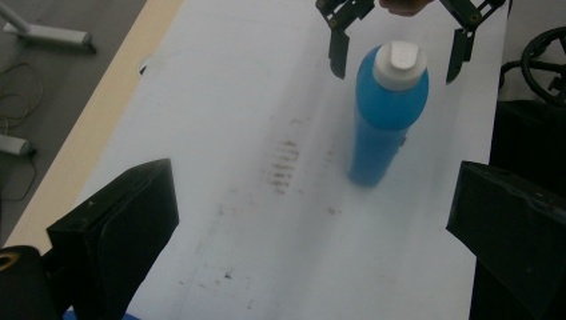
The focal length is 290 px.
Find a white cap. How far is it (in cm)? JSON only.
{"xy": [399, 63], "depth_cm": 17.9}
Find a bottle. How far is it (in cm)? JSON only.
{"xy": [391, 83], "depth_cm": 19.1}
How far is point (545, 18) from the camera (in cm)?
114.4
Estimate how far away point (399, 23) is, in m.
0.427
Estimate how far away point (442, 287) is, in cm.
30.7
